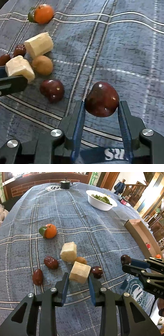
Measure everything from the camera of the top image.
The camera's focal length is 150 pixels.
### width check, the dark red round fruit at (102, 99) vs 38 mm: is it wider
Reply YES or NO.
NO

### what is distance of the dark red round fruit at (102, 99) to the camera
Roughly 114 mm from the viewpoint.

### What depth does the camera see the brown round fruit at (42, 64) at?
Close to 175 mm.

